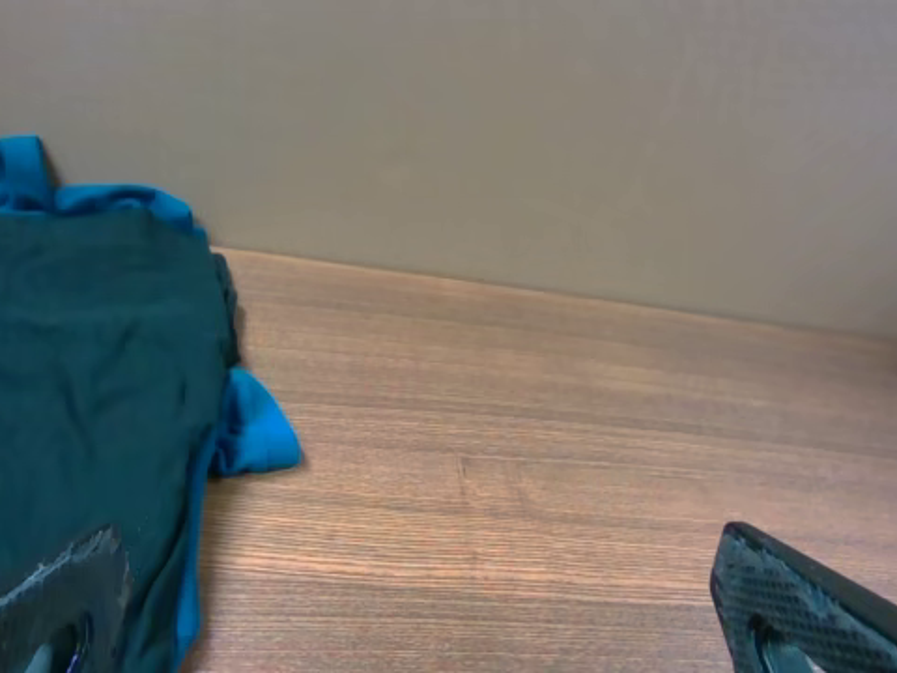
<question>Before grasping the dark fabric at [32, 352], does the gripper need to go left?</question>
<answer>Yes.</answer>
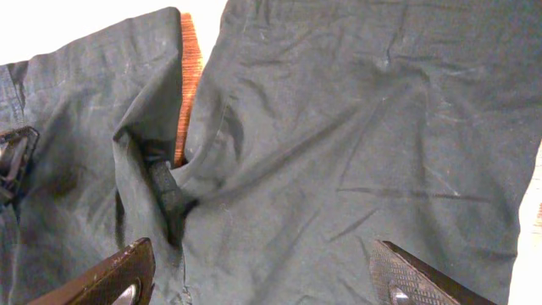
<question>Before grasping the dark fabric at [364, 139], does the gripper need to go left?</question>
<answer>No.</answer>
